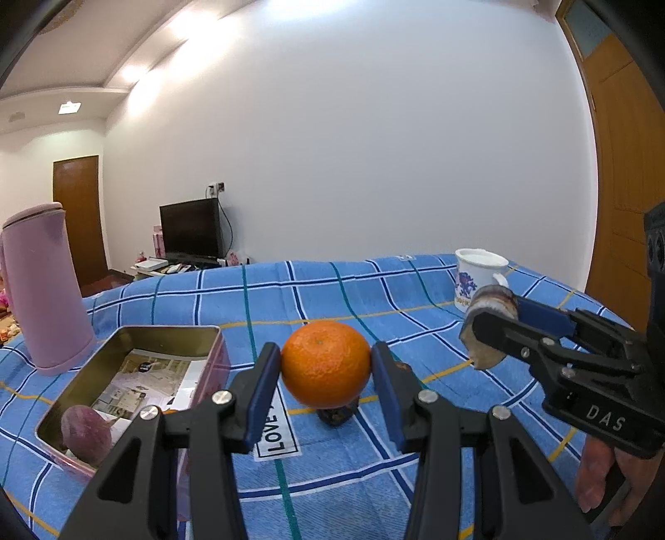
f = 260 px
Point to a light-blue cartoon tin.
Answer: I don't see a light-blue cartoon tin.
Find an open pink tin. Give the pixel, then the depth in meters.
Answer: (212, 332), 0.26 metres
Which is the closer of the two, pixel (477, 350) or pixel (183, 141)? Use a full sentence.
Answer: Looking at pixel (477, 350) and pixel (183, 141), the camera sits closer to pixel (477, 350).
From the camera, how far is pixel (293, 208)? Use a full sentence.
Answer: The distance from the camera to pixel (293, 208) comes out to 1.52 metres.
